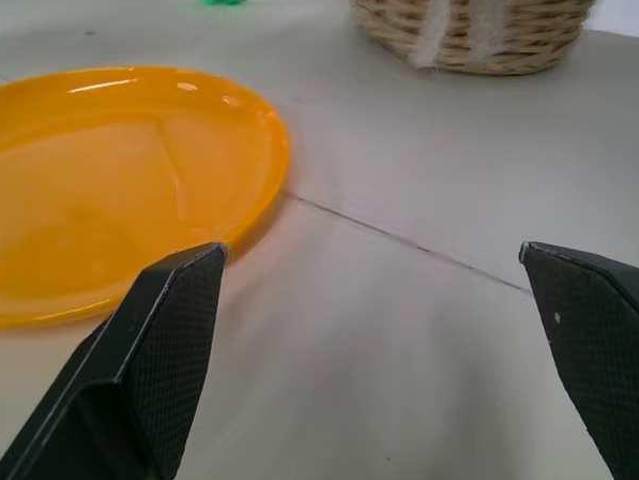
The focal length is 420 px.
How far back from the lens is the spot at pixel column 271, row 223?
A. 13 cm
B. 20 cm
B
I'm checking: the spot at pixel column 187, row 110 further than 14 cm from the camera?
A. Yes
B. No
A
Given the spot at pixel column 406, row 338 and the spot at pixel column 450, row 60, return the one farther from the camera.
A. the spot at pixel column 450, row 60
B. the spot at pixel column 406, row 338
A
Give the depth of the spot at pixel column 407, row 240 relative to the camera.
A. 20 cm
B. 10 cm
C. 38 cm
A
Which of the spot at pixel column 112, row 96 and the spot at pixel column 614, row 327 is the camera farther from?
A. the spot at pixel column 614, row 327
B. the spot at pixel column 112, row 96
B
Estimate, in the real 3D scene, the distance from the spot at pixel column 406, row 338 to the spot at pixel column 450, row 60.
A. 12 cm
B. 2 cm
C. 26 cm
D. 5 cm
C
